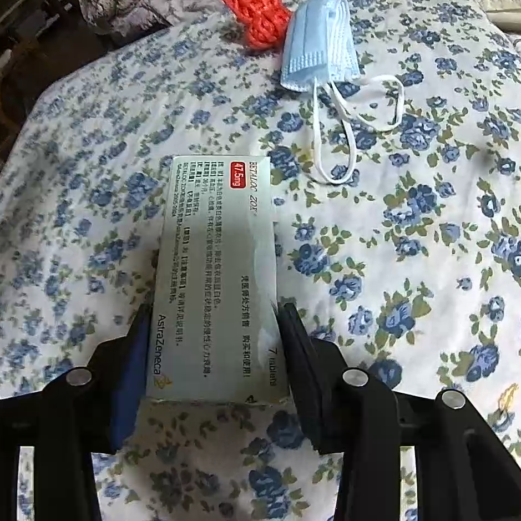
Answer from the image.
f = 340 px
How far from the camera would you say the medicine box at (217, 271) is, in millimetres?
114 mm
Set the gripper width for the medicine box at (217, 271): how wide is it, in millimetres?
42 mm
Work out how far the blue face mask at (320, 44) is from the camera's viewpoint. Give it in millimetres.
161 mm
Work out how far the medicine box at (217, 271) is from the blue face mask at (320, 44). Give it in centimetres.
13.5 cm
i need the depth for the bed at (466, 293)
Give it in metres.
0.107 m
